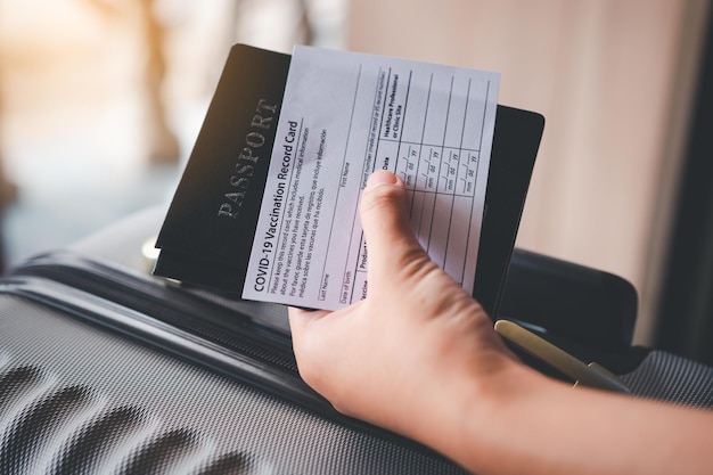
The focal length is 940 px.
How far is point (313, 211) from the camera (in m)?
0.352
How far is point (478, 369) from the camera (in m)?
0.298
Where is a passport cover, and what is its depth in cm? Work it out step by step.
Location: (243, 171)
Edge pixels: (181, 178), (526, 185)
Apparent size = sqrt((526 - 181)^2 + (185 - 178)^2) = 345 px
Real size ≈ 13.2 cm
Distance from the camera = focal length * real size / apparent size = 940 * 13.2 / 345 = 36.0 cm
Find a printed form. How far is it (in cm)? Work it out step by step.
Location: (357, 145)
Edge pixels: (250, 297), (464, 70)
Apparent size = sqrt((464 - 250)^2 + (297 - 70)^2) = 312 px
Real size ≈ 11.9 cm
Distance from the camera = focal length * real size / apparent size = 940 * 11.9 / 312 = 35.9 cm
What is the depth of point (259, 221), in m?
0.352
